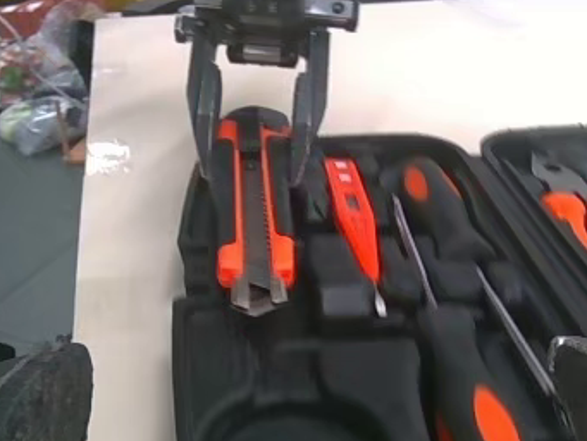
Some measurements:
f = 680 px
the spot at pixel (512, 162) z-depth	37.4 cm
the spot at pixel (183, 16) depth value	33.9 cm
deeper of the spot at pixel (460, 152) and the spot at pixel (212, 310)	the spot at pixel (460, 152)
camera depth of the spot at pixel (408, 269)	27.7 cm
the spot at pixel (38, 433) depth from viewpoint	7.5 cm
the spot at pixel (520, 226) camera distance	29.6 cm
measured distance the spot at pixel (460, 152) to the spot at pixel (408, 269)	10.5 cm
